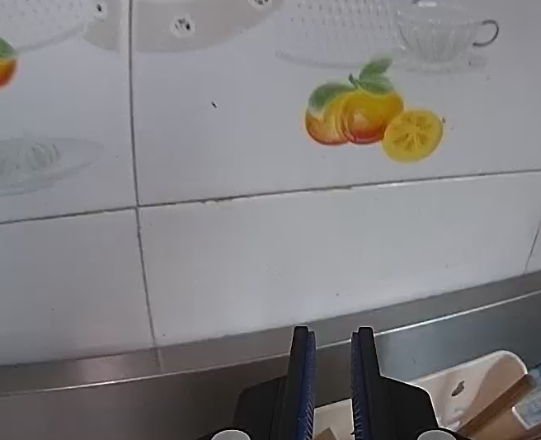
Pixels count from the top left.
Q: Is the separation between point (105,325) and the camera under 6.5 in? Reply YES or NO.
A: NO
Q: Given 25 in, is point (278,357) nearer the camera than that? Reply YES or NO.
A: YES
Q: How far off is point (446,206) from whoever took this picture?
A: about 14.1 in
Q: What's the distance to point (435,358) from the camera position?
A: about 15.8 in
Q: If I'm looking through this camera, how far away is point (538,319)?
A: about 16.9 in
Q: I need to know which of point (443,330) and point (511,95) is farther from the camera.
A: point (443,330)
